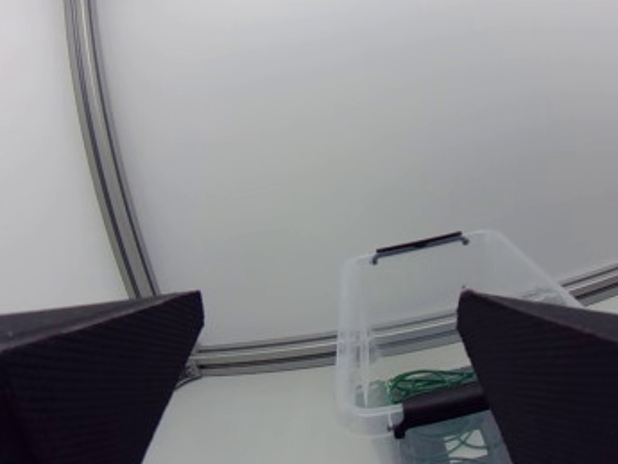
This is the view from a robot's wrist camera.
Next, the distance between the spot at pixel <271, 421> and the spot at pixel <384, 92>. In m, please. Answer: Just about 0.474 metres.
Is the camera closer to the spot at pixel <568, 24> than to the spot at pixel <409, 425>? Answer: no
what is distance of the spot at pixel <384, 92> to the camera
In m, please. Answer: Close to 0.529 metres.
distance from camera to the spot at pixel <369, 189> (m)? Answer: 0.571 metres from the camera.
Work out how far the spot at pixel <568, 24> is from the spot at pixel <369, 189>. In m, please. Answer: 0.405 metres or so.
Tell me how far into the scene the spot at pixel <473, 305> sits, measured from the camera. In m, please. Answer: 0.096 metres or so.
From this vantage point, how far off is the spot at pixel <271, 421> (m)? Answer: I'd estimate 0.503 metres.
